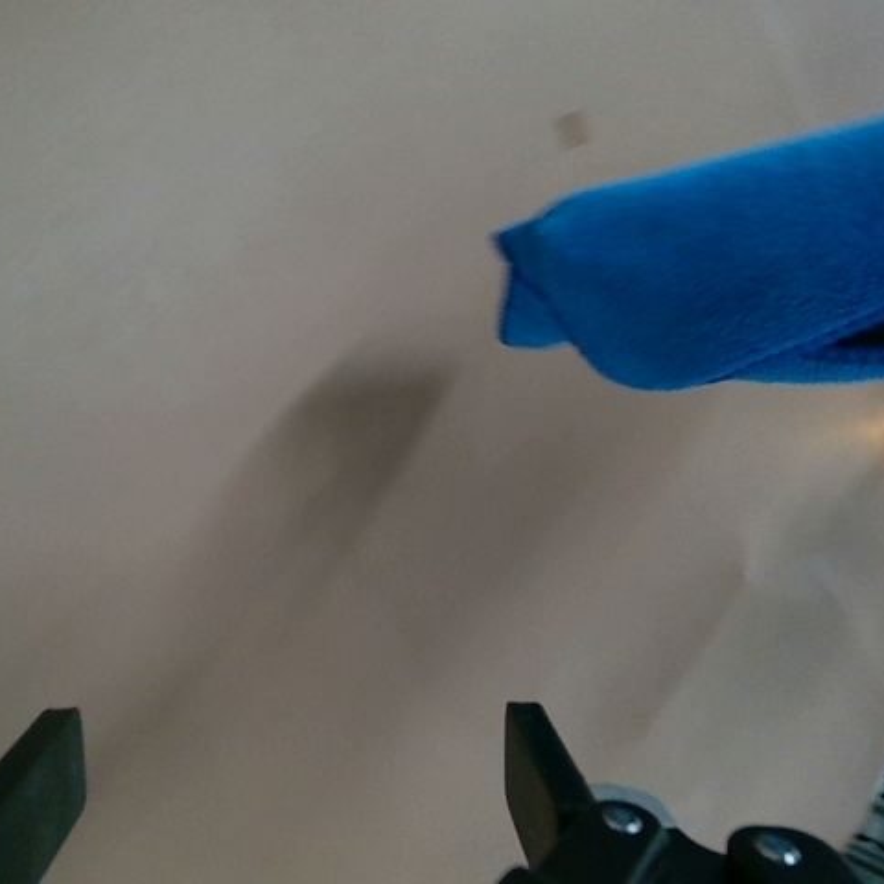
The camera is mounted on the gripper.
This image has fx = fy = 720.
What's the z-distance of the towel at <772, 262> from the camera? Round it. -> 0.24 metres
Is it a move to the right to line the TCP up with the towel at <772, 262>? Reply YES or NO. -> YES
in gripper-cam coordinates, is the towel at <772, 262> an up move or a down move? -> up
